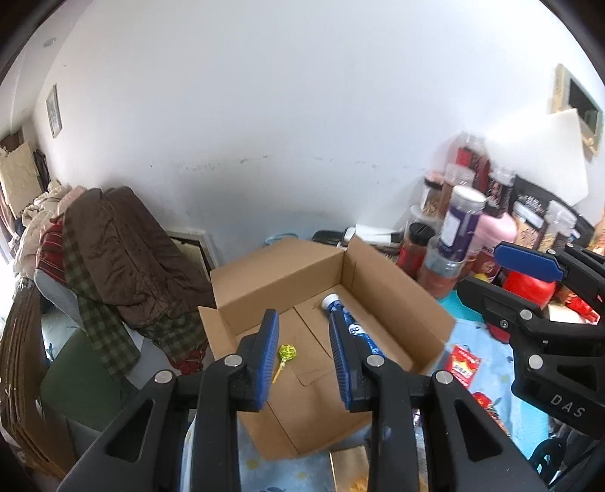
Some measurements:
1. Depth reading at the spot at (352, 364)?
Somewhere near 76 millimeters.
2. What's the depth to the spot at (322, 417)?
Looks like 267 millimeters.
3. Work out how far the spot at (200, 87) is from the spot at (270, 431).
Close to 737 millimeters.
4. Could you tell me how far apart the spot at (448, 410) and the spot at (410, 353) really are?
328 millimeters
5. depth from camera for the spot at (270, 431)
The spot at (270, 431) sits about 186 millimeters away.
6. closer one? the spot at (448, 410) / the spot at (383, 117)
Closer: the spot at (448, 410)
7. In this picture, how far from the camera is the spot at (410, 353)?
Somewhere near 325 millimeters.
